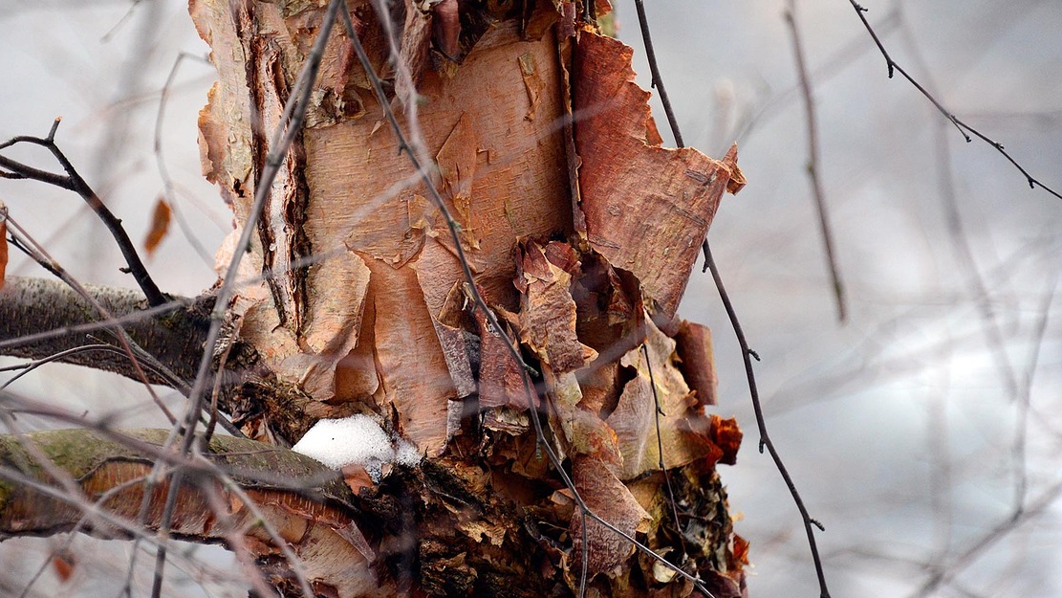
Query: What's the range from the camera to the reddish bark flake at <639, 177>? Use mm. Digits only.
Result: 581
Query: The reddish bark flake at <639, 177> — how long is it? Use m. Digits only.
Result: 0.126
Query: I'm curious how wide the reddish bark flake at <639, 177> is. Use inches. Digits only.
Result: 2.7
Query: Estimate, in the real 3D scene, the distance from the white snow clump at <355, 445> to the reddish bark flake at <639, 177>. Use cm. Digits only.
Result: 17.5
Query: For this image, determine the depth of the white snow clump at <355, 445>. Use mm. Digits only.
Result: 599
